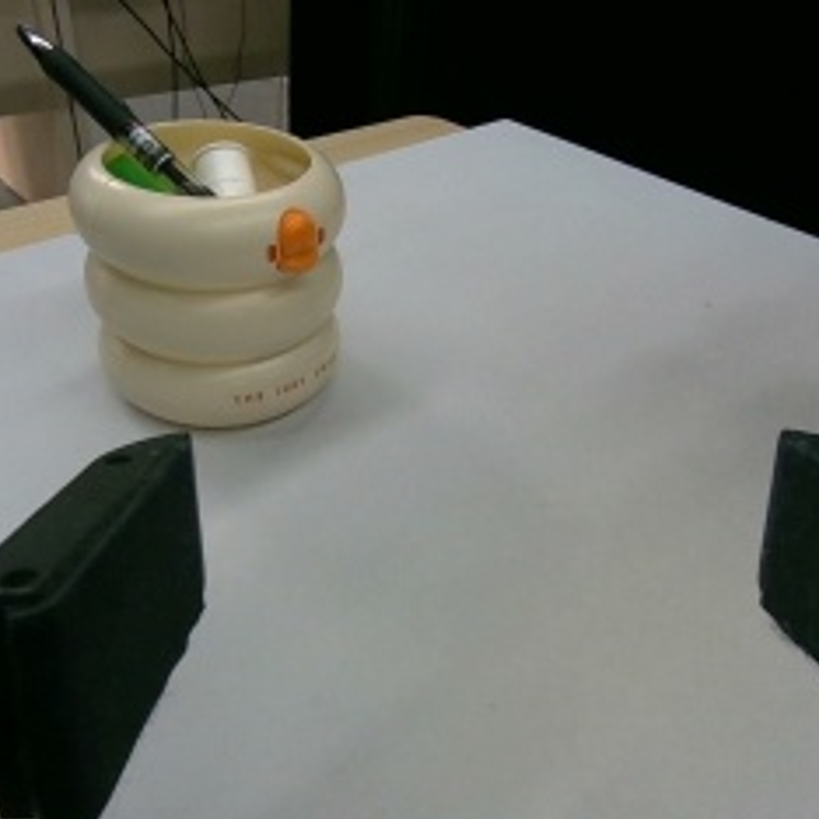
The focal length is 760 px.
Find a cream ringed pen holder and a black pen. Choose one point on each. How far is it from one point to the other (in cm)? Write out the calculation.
Cream ringed pen holder: pixel (208, 267), depth ≈ 26.3 cm
Black pen: pixel (64, 71), depth ≈ 28.4 cm
Offset in the image plane ≈ 9.9 cm
Depth offset = 28.4 - 26.3 = 2.1 cm
Total distance = √(offset in the image plane² + depth offset²) = √(9.9² + 2.1²) = 10.1 cm
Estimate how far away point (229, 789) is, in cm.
20.3
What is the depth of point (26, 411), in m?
0.314
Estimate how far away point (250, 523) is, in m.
0.279
